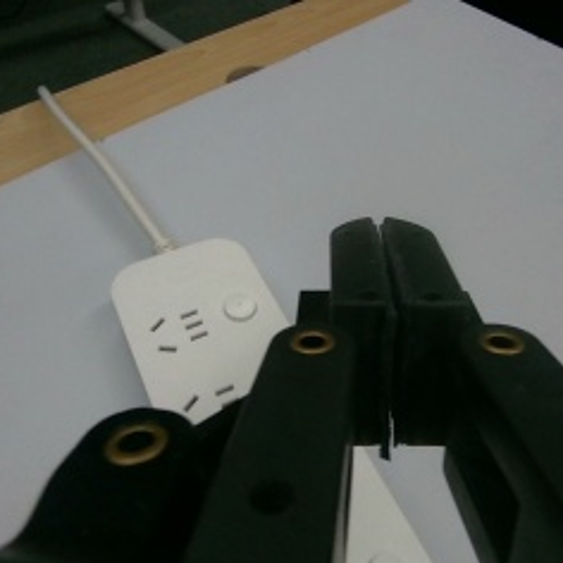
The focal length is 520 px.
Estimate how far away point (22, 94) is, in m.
1.580
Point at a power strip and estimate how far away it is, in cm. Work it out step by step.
Location: (201, 318)
Edges: (135, 354), (276, 302)
Span in the image = √((276 − 135)² + (354 − 302)²) = 150 px
Physical span ≈ 6.6 cm
Distance from the camera = focal length × physical span / span in the image = 520 × 6.6 / 150 = 22.9 cm
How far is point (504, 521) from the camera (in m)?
0.066
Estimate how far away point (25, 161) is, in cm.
35.6
